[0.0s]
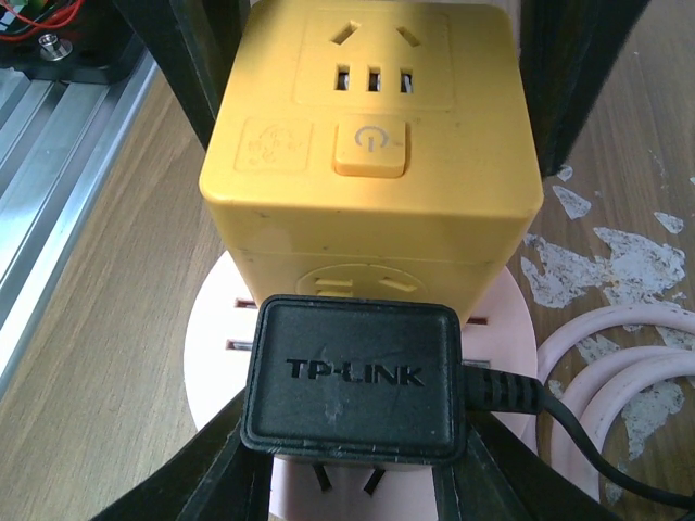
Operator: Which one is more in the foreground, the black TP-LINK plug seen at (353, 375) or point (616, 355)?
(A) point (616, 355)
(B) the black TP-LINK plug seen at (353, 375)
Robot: (B)
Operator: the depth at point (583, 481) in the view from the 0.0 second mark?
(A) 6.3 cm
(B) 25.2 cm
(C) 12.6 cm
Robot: (C)
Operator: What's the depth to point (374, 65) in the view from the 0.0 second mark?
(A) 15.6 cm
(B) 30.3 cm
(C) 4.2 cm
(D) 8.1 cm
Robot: (D)
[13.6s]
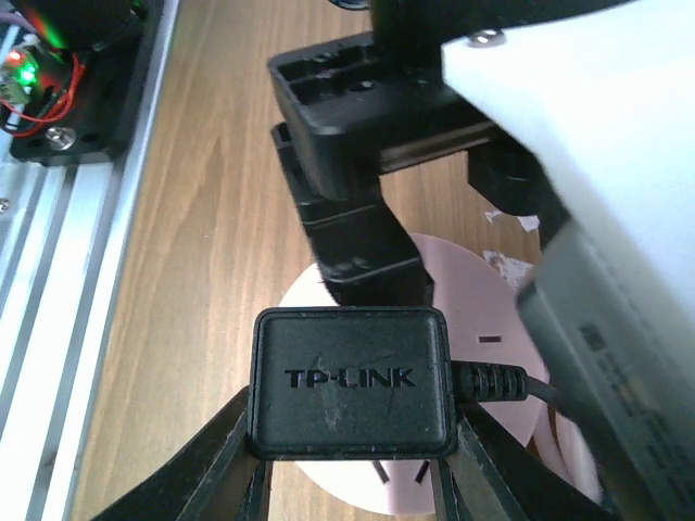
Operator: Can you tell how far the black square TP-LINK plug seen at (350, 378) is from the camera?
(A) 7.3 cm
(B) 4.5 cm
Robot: (A)
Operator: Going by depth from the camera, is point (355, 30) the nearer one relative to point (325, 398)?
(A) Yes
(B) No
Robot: (B)
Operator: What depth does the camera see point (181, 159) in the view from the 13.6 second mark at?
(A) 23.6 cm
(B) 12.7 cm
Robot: (A)
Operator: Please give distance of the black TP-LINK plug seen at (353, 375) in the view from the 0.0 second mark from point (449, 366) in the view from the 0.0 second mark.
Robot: 1.6 cm
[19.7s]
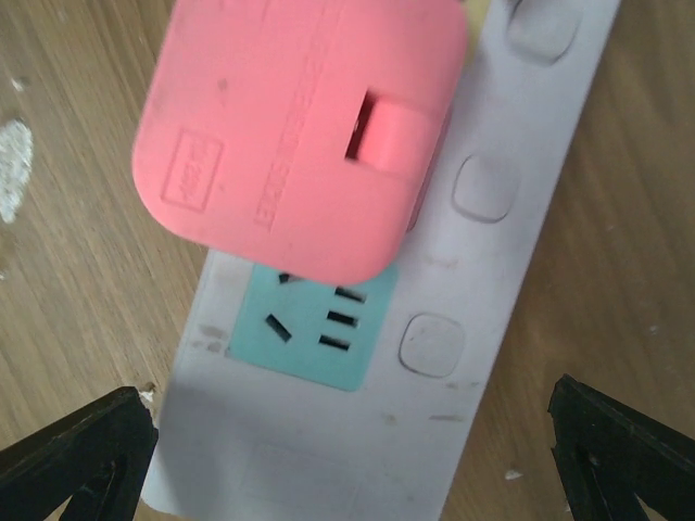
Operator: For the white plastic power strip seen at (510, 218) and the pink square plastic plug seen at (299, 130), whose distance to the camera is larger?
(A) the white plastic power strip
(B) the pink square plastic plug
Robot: (A)
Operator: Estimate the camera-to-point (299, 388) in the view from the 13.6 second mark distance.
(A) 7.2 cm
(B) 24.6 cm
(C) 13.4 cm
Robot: (A)
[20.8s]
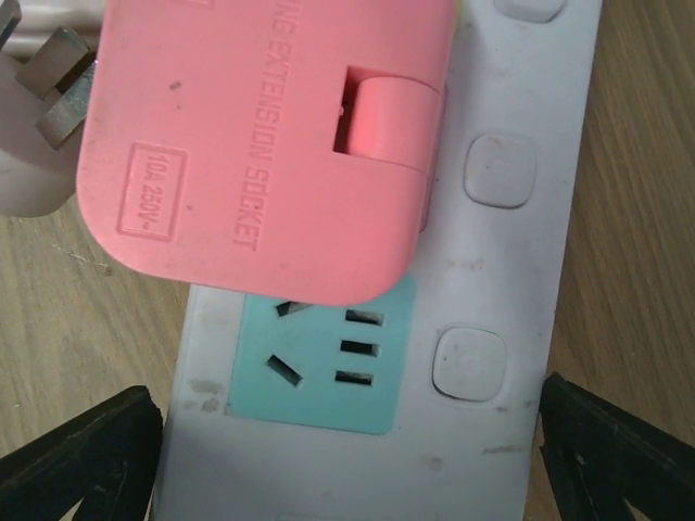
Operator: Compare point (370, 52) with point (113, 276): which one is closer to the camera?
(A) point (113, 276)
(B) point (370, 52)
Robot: (B)
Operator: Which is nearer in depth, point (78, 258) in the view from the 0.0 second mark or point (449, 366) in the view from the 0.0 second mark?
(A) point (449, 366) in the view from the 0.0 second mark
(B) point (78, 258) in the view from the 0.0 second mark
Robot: (A)
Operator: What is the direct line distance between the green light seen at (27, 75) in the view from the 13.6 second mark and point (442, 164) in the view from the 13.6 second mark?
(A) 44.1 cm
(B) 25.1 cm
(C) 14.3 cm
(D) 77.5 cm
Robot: (B)
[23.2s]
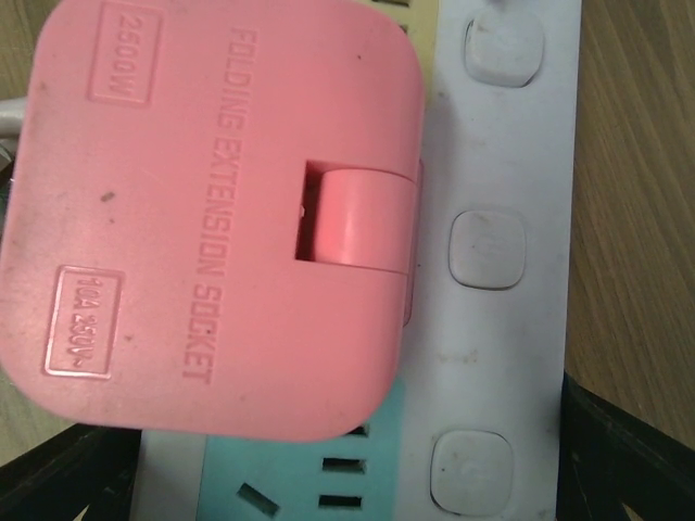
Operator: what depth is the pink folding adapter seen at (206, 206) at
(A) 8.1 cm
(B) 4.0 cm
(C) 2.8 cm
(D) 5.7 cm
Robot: (D)
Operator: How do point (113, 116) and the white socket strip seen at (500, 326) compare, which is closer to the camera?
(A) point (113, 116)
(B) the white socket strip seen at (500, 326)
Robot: (A)
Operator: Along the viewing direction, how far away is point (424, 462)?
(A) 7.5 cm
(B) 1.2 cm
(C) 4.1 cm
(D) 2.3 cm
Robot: (A)
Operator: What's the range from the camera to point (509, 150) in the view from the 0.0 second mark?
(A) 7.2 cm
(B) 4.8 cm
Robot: (A)
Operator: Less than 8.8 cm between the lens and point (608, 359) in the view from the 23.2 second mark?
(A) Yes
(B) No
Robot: (B)
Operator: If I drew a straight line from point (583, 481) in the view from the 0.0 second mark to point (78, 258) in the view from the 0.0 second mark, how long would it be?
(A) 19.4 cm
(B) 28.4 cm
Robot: (A)
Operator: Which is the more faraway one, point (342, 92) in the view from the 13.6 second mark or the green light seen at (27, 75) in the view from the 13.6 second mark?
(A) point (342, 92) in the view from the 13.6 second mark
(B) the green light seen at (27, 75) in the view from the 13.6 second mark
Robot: (B)
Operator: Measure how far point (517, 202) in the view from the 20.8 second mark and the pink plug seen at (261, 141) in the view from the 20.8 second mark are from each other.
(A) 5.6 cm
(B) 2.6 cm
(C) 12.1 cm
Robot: (A)
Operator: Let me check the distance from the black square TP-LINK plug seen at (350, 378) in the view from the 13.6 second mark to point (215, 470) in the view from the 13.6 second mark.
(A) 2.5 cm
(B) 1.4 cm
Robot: (A)
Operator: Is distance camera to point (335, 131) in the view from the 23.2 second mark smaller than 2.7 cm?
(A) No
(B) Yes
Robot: (A)
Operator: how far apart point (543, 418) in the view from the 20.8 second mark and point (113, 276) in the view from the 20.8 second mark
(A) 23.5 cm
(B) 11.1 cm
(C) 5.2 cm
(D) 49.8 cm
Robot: (B)
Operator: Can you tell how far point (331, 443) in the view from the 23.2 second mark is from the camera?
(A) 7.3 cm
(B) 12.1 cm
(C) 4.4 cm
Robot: (A)
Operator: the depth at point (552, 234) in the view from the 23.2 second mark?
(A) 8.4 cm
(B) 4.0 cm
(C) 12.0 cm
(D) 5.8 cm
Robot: (A)
